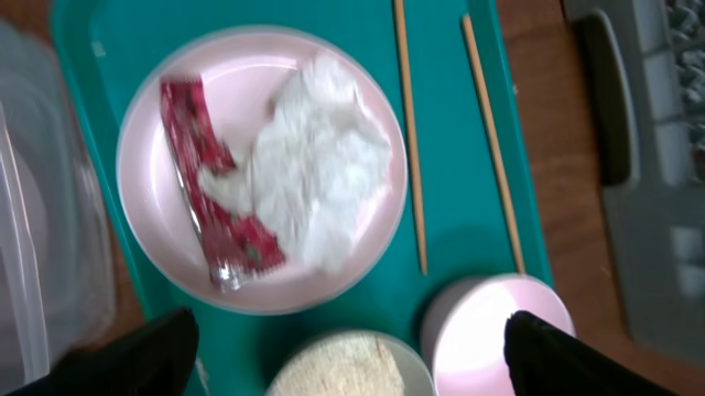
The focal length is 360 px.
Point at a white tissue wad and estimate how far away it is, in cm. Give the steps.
Location: (304, 180)
Edges: (264, 225), (370, 115)
Size in the image = sqrt((370 - 264)^2 + (225 - 115)^2) = 153 px
Physical size: about 10.8 cm
Distance from the camera = focal length * physical size / size in the image = 360 * 10.8 / 153 = 25.4 cm
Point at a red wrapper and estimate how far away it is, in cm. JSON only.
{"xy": [243, 253], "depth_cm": 23.2}
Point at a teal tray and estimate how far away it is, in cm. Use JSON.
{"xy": [116, 34], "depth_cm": 22.8}
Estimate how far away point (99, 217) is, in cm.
22.5
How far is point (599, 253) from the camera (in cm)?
33.9
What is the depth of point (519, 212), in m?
0.30
